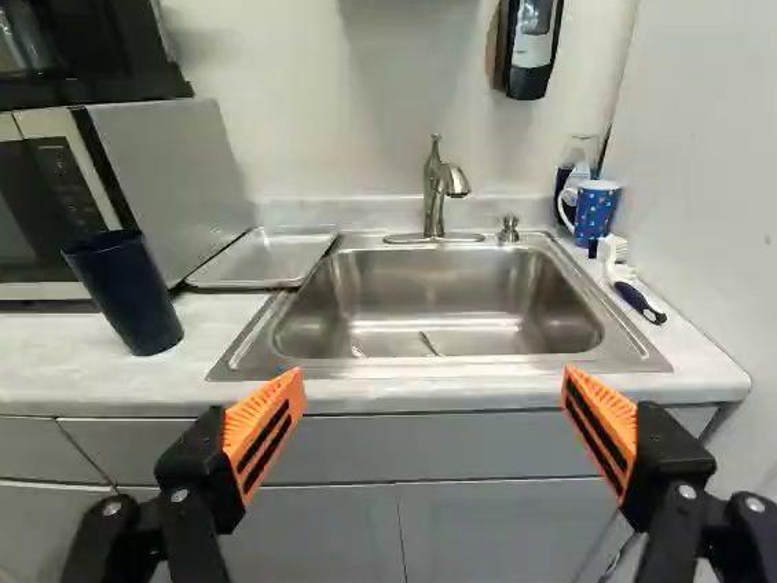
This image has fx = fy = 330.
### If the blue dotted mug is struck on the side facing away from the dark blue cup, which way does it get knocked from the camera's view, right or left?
left

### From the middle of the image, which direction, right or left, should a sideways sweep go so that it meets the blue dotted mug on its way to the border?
right

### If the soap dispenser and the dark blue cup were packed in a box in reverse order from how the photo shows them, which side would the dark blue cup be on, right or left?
right

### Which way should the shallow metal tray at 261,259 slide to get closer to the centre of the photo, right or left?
right

